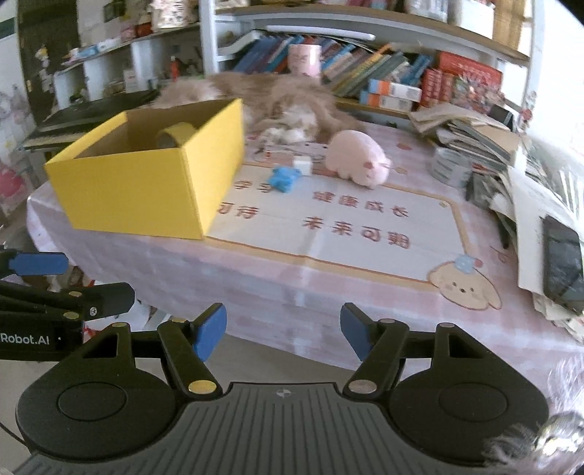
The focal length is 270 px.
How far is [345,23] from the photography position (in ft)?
2.065

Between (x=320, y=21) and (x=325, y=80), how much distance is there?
0.712ft

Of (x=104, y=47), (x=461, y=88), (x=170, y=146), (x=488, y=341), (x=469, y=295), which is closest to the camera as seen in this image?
(x=488, y=341)

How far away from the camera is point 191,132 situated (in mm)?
391

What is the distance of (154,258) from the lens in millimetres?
328

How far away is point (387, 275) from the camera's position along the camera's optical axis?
0.274 meters

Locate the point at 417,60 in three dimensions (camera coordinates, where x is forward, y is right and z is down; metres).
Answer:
(0.581, 0.386, -0.522)

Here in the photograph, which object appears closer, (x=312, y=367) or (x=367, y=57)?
(x=367, y=57)

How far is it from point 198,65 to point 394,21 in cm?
75.2

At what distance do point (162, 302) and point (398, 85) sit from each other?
2.477 ft

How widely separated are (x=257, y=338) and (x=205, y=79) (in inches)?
22.31

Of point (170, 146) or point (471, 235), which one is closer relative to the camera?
point (471, 235)

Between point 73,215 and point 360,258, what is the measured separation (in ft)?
1.314

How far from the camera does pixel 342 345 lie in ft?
1.024

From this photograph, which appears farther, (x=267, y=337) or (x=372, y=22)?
(x=372, y=22)

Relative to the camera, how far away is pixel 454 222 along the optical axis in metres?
0.345

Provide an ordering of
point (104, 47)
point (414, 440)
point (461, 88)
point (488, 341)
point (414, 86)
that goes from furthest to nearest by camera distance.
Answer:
point (104, 47) → point (414, 86) → point (461, 88) → point (488, 341) → point (414, 440)

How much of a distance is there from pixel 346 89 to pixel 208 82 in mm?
405

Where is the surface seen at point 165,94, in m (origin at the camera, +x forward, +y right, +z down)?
(0.534, -0.277, -0.353)

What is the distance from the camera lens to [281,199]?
0.377 metres

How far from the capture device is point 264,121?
0.544 metres

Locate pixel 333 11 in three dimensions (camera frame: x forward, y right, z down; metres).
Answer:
(0.552, 0.144, -0.651)

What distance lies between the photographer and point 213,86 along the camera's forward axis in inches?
21.72
